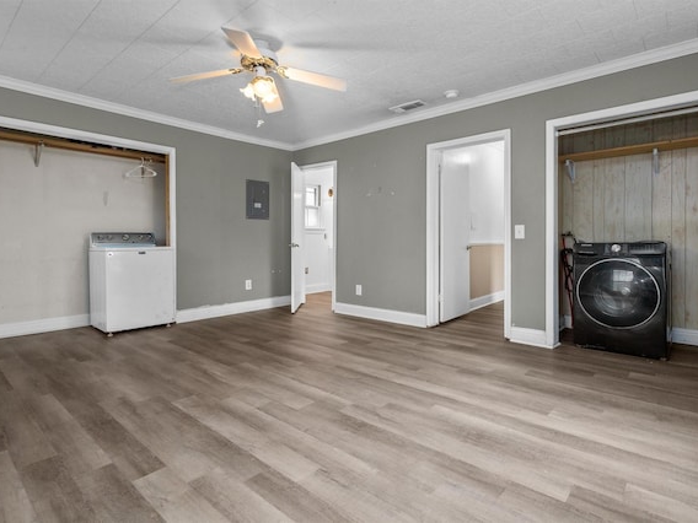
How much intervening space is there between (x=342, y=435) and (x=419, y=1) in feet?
8.03

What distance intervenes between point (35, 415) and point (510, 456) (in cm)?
245

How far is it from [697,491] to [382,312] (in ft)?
11.1

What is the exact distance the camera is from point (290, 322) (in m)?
4.54

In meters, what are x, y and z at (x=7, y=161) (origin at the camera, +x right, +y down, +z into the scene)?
(-3.28, -0.96, 3.79)

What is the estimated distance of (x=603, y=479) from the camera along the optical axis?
1491 mm

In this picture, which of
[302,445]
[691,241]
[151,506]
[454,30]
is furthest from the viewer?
[691,241]

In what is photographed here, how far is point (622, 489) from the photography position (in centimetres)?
143

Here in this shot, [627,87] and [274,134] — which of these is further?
[274,134]

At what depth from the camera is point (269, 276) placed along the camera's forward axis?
5.52 metres

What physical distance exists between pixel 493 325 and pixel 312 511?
11.3 ft

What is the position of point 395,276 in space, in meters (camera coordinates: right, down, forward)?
(0.55, 0.18, 4.55)

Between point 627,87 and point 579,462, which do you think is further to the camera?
point 627,87

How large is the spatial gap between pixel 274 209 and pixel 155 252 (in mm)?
1860

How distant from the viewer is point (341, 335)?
388 centimetres

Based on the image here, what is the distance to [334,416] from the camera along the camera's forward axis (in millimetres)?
2068

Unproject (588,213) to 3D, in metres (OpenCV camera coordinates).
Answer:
(2.49, -0.50, 3.96)

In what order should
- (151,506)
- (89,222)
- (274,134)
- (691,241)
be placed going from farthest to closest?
(274,134) → (89,222) → (691,241) → (151,506)

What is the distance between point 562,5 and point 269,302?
455 centimetres

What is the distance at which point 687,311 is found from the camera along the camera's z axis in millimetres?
3433

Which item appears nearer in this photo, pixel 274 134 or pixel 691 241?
pixel 691 241

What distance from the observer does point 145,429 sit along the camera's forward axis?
77.0 inches

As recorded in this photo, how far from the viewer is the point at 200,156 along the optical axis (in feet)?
15.7
